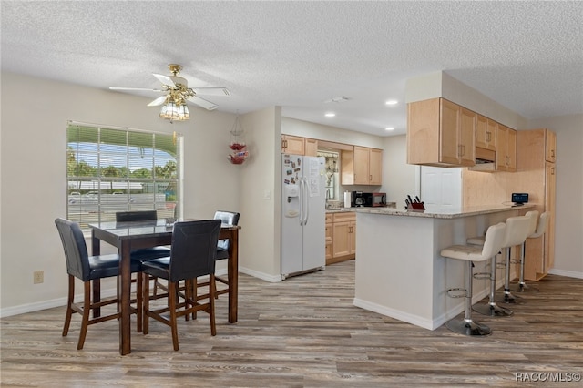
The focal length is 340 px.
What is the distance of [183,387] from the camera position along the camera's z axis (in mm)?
2133

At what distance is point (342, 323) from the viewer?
10.3ft

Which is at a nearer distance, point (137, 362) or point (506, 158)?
point (137, 362)

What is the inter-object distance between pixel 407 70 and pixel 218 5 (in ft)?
6.13

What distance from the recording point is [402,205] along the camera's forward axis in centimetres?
691

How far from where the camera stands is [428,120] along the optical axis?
10.6ft

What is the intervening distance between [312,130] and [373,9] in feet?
11.8

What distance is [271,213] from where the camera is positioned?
4551 mm

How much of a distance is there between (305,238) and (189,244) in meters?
2.50

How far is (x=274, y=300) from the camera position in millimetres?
3791

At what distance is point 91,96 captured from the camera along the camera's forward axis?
3758mm

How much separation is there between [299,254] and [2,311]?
3280mm

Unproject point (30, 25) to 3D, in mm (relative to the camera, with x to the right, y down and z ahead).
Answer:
(-1787, -1151, 2338)

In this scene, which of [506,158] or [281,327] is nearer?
[281,327]

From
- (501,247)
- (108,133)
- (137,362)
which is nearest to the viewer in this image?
(137,362)

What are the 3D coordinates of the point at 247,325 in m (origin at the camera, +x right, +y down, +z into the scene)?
(-0.40, 1.19, 3.08)

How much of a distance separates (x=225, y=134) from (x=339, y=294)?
2694 mm

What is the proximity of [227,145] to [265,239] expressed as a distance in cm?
146

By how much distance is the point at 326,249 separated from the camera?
553 cm

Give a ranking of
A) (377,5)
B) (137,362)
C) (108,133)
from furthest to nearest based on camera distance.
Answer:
(108,133), (137,362), (377,5)

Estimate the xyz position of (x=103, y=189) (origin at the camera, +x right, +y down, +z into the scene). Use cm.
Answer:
(-218, -5, 395)

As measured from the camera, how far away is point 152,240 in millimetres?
2658

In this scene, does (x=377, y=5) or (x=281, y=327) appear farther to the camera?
(x=281, y=327)
